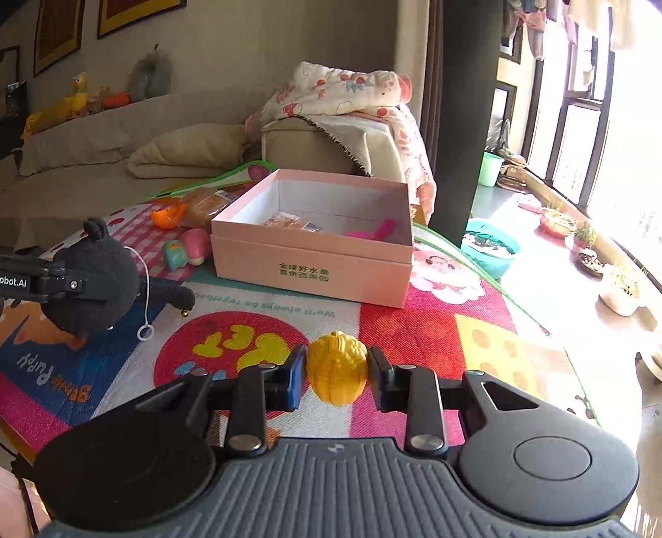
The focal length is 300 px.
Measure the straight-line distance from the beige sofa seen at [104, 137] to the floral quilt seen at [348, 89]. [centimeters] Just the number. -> 141.7
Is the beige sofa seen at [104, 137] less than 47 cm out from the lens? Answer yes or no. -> No
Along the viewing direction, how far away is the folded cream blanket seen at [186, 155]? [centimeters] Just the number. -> 75.6
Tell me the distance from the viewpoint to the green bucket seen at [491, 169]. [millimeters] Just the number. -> 2642
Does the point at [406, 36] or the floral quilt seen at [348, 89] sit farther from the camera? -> point at [406, 36]
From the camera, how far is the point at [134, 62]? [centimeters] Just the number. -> 110.8
